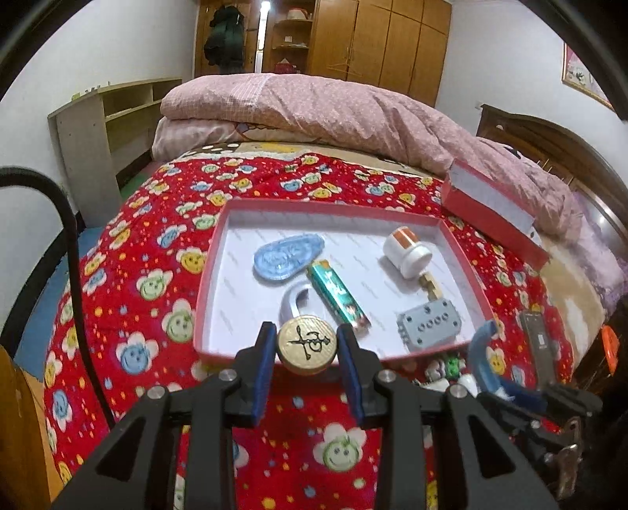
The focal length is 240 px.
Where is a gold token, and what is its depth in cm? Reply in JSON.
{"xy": [307, 345], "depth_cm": 11.1}
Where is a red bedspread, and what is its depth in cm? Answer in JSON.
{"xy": [149, 298], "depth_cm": 19.0}
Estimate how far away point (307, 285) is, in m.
0.206
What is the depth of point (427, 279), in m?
0.237
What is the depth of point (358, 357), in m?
0.091
